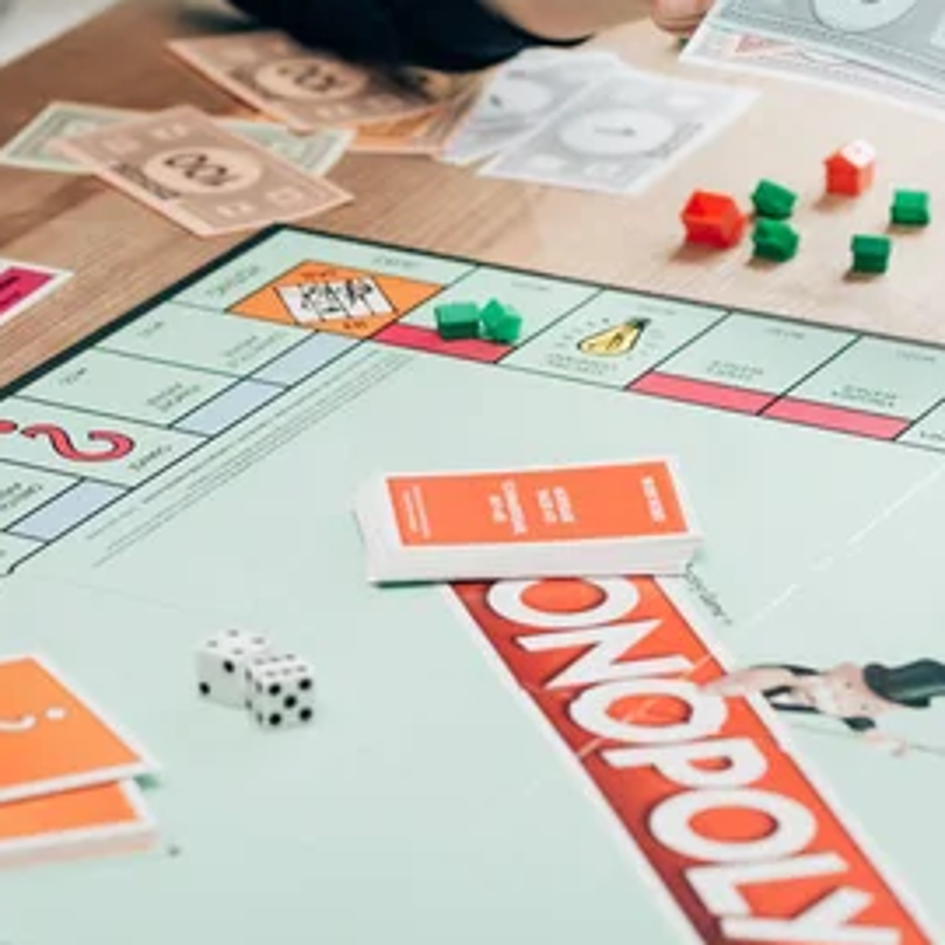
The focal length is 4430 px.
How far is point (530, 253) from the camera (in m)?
1.246
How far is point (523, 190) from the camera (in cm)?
129.0
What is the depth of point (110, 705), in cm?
102.7
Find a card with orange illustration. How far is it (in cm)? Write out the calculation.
Pixel: (530, 523)
Endpoints: (362, 526), (691, 519)
Size in the image = √((691 - 362)² + (526 - 519)²) = 329 px
Real size ≈ 8.0 cm
Depth = focal length × real size / size in the image = 4430 × 8.0 / 329 = 107.7 cm
